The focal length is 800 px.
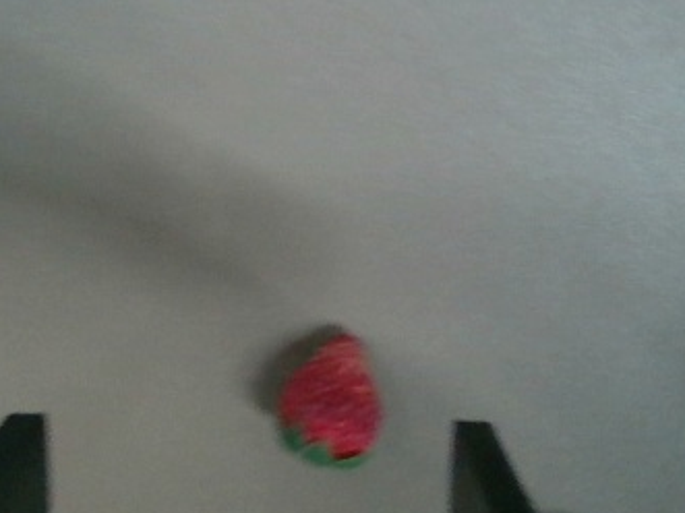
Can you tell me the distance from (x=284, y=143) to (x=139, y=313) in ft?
0.221

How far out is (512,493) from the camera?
0.131 m

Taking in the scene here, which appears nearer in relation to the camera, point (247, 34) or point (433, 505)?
point (247, 34)

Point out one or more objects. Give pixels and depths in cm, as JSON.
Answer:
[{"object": "strawberry", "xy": [328, 400], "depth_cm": 23.3}]

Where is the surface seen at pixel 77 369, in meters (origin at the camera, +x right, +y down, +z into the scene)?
(-0.081, 0.034, 0.245)

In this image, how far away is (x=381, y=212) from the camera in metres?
0.233

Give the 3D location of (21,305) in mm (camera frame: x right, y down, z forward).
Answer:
(-96, 14, 237)

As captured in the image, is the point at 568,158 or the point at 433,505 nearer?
the point at 568,158

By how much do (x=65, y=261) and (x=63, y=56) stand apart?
60mm

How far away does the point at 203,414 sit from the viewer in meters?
0.251

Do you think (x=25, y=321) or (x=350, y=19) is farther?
(x=25, y=321)

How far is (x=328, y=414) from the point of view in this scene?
0.232m

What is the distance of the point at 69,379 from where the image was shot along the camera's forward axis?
24.6 centimetres

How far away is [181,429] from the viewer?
253 millimetres

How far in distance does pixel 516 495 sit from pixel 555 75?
0.131 m

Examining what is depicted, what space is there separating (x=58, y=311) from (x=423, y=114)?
4.80 inches

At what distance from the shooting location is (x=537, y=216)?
23.6 centimetres

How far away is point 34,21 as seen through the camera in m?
0.210
